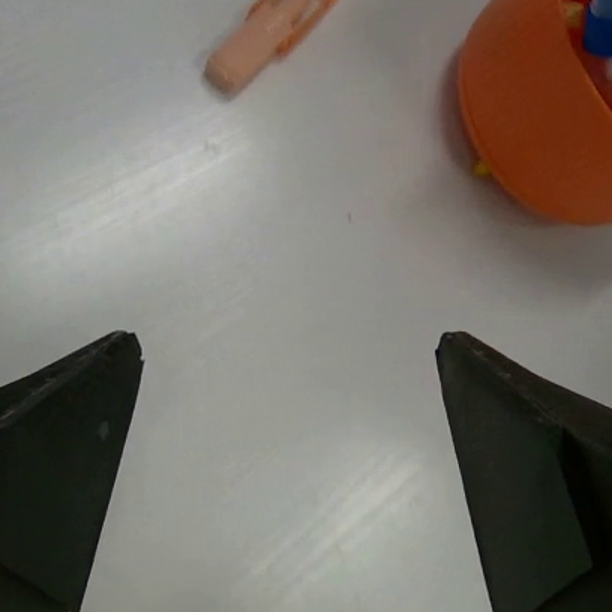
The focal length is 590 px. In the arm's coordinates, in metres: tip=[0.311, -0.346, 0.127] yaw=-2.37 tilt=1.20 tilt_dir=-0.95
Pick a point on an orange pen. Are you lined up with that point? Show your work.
Orange pen: pixel (278, 23)
Going straight down, the gripper lands at: (202, 385)
Gap right in the picture ≈ 0.024 m
Gap up in the picture ≈ 0.171 m
Picture right, in the arm's axes = (cos(yaw), sin(yaw)) = (cos(-2.37), sin(-2.37)) = (-0.717, -0.697)
Picture up, in the arm's axes = (-sin(yaw), cos(yaw)) = (0.697, -0.717)
Move = gap right × picture right + gap up × picture up = 0.024 × (-0.717, -0.697) + 0.171 × (0.697, -0.717) = (0.102, -0.139) m
Goal = tip + move = (0.311, -0.346) + (0.102, -0.139) = (0.413, -0.485) m
Distance to move = √(0.102² + (-0.139)²) = 0.172 m
Lined up (within 0.02 m)? 0.172 ≥ 0.02, so no
